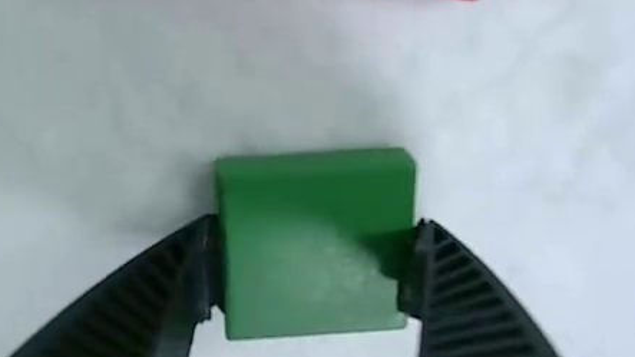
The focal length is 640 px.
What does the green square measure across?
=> 3.3 centimeters
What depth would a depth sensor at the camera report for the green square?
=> 11.2 centimeters
